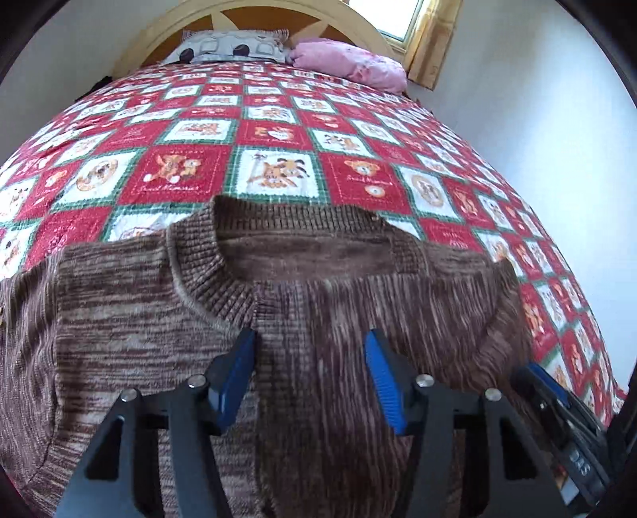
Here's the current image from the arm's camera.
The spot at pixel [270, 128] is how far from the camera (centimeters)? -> 28.5 cm
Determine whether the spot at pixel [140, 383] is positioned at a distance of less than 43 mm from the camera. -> Nope
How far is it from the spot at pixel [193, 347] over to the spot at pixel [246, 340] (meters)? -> 0.032 m
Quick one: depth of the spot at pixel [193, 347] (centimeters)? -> 10.8 cm
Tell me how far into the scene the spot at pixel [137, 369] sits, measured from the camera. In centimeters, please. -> 9.2 cm
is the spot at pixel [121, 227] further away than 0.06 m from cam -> Yep
